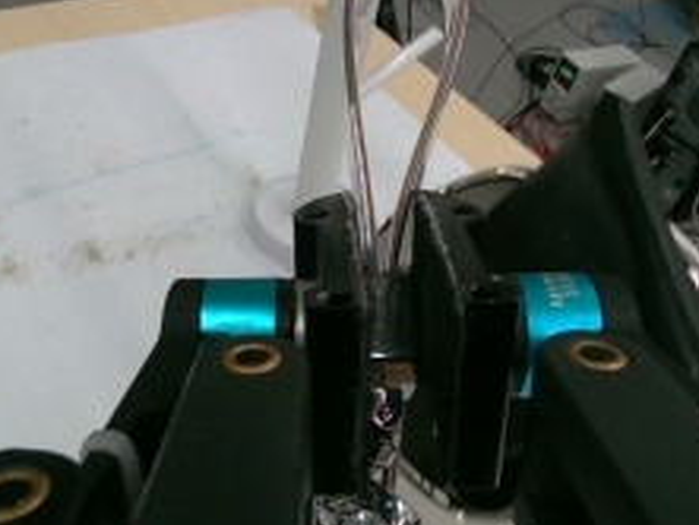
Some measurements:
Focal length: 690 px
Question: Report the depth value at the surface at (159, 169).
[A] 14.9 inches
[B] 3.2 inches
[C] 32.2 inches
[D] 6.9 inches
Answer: [A] 14.9 inches

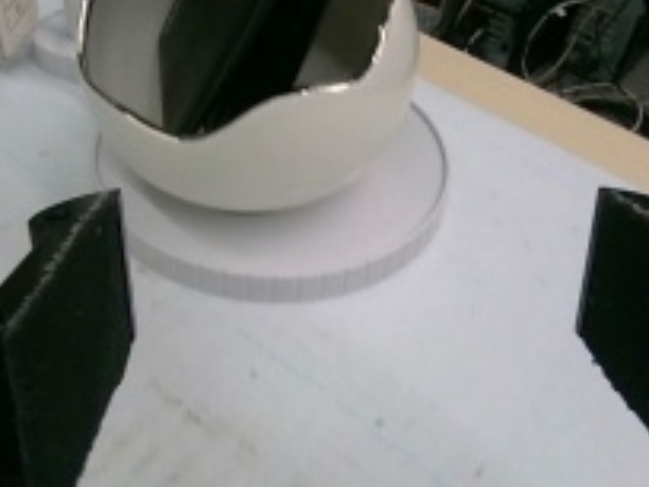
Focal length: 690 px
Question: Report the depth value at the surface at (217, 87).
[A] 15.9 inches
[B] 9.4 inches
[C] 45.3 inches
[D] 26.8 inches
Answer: [B] 9.4 inches

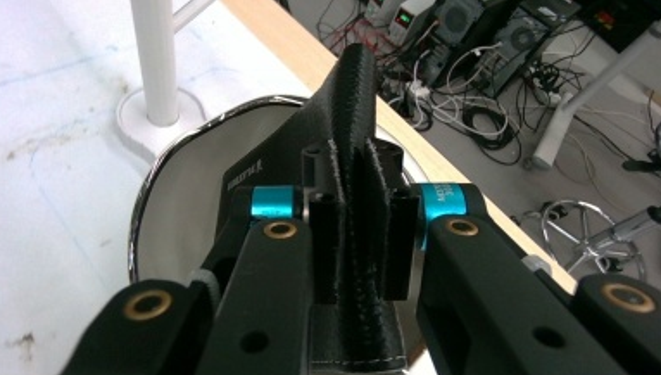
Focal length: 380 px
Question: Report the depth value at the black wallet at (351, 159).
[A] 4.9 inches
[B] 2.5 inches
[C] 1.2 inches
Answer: [A] 4.9 inches

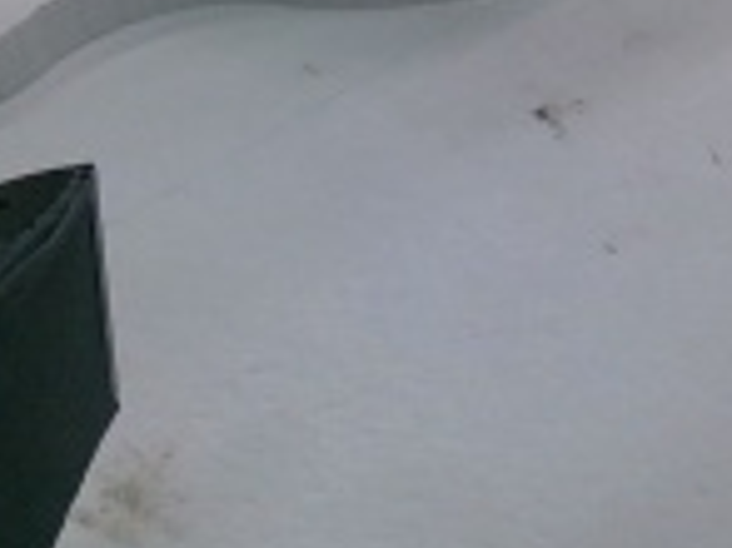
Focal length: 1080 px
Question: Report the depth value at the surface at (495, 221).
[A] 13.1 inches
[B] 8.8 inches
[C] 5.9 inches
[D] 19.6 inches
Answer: [B] 8.8 inches

